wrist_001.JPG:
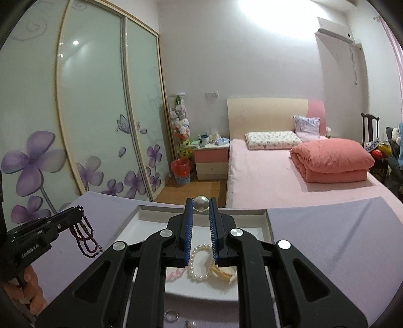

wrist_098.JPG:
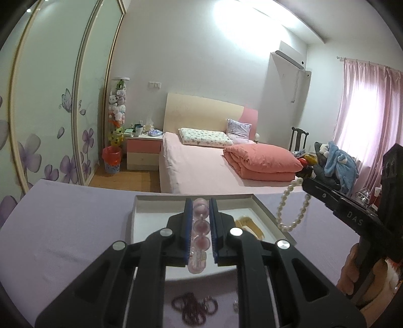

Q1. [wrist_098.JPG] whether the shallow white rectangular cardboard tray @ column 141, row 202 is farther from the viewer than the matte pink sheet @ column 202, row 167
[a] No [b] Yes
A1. a

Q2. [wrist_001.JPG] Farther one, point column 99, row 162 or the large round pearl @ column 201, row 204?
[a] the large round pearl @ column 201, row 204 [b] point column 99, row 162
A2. b

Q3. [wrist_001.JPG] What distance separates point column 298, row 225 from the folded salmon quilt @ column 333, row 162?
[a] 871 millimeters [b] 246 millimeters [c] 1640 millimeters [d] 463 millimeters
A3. a

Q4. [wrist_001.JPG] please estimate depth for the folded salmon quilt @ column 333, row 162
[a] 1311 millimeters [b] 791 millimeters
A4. b

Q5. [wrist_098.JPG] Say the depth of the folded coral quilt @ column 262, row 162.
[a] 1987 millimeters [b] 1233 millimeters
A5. b

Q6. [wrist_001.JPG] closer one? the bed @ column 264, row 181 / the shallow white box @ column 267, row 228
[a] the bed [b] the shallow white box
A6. b

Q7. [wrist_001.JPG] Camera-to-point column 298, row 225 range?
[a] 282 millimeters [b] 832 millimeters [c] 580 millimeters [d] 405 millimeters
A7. a

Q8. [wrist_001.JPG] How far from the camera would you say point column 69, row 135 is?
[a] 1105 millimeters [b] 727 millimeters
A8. b

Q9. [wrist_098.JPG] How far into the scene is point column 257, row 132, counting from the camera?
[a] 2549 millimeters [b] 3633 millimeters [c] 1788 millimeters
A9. a

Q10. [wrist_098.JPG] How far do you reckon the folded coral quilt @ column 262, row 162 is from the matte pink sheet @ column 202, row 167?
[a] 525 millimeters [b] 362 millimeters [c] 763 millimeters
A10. a

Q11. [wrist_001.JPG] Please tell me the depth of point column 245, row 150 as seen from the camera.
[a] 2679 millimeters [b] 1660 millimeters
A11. b

